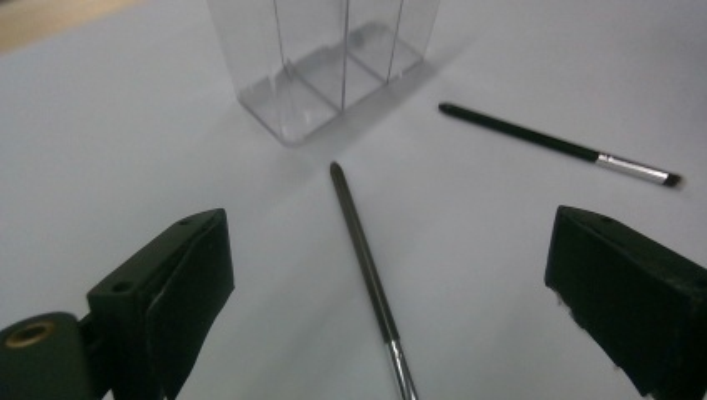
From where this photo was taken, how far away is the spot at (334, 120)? approx. 23.0 cm
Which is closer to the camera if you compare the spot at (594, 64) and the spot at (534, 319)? the spot at (534, 319)
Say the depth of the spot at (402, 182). approx. 21.0 cm
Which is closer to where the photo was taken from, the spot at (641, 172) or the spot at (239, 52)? the spot at (239, 52)
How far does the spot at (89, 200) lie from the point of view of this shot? approx. 19.3 cm
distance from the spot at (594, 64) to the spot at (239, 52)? approx. 25.7 cm
